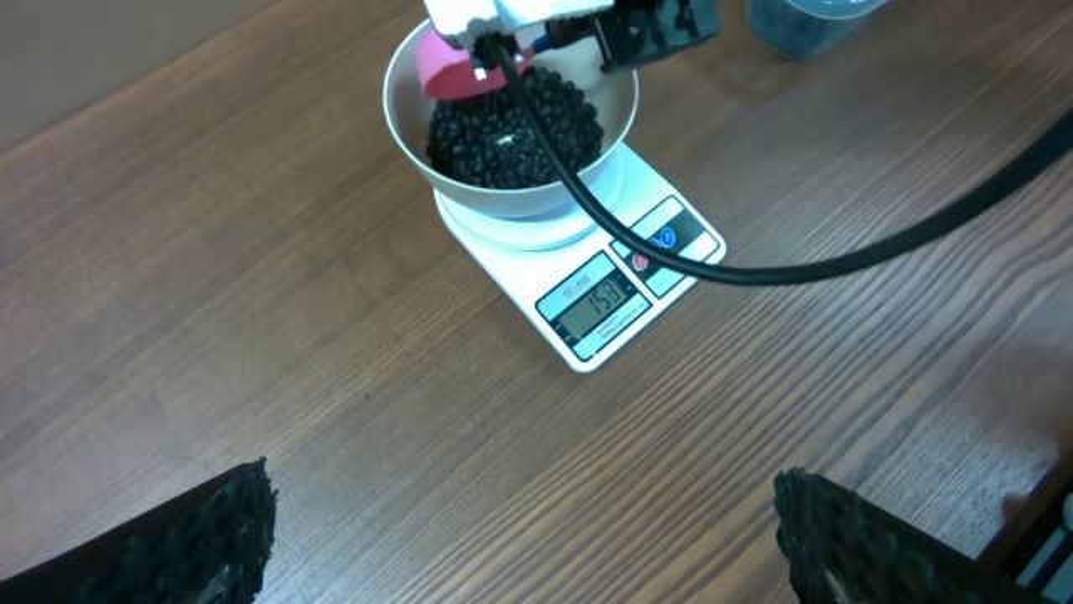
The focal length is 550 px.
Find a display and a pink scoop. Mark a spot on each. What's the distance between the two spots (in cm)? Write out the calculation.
Display: at (606, 299), depth ≈ 39.2 cm
Pink scoop: at (445, 66), depth ≈ 33.4 cm
Gap in the image plane ≈ 17.8 cm
Depth gap = 39.2 - 33.4 = 5.8 cm
Total distance = √(gap in the image plane² + depth gap²) = √(17.8² + 5.8²) = 18.7 cm
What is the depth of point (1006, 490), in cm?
36.3
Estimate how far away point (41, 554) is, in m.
0.353
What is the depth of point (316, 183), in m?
0.450
